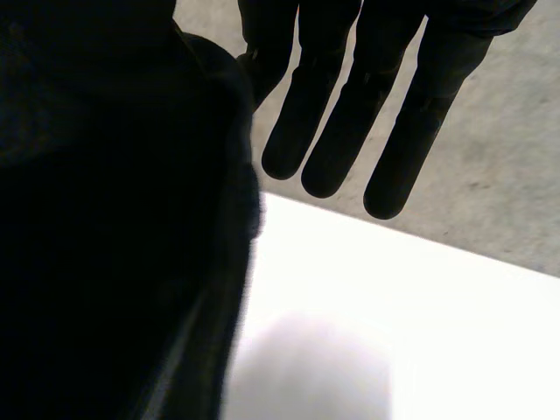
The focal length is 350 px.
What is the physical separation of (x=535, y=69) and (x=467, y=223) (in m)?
0.244

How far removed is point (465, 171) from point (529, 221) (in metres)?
0.129

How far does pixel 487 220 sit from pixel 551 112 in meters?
0.180

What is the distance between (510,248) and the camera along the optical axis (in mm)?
567

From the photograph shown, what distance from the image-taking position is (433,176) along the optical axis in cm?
56.7

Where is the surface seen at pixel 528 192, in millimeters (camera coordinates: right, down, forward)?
(392, -23, 532)

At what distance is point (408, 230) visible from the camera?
1.997 feet

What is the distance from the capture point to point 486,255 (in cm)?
58.3

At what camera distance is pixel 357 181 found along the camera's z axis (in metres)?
0.608

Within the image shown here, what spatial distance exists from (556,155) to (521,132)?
59 mm

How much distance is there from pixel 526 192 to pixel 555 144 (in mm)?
79

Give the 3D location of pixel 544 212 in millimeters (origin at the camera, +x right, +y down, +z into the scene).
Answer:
(419, 8, 534)

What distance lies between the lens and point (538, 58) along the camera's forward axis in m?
0.472

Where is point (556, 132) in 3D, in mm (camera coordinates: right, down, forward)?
(407, -108, 496)

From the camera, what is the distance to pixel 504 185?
21.21 inches

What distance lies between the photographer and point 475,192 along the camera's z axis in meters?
0.555

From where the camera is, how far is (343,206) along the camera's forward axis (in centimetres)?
63.0

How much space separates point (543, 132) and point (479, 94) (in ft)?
0.353
